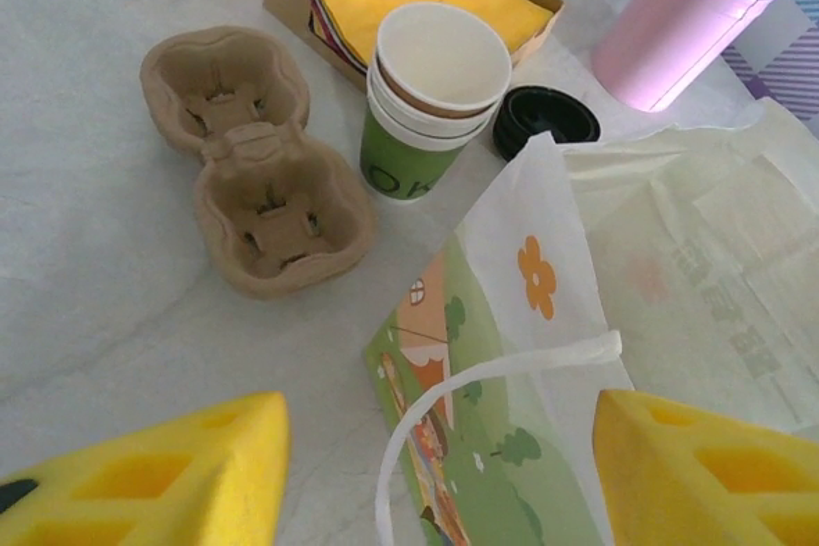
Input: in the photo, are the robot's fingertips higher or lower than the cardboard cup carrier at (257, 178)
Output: Lower
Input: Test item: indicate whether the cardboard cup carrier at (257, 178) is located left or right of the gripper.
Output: Left
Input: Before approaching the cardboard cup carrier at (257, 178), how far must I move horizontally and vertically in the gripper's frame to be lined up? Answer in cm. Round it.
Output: 12 cm left; 7 cm down
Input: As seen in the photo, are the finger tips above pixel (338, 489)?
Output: Yes
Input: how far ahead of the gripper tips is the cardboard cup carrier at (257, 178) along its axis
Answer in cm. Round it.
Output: 28 cm
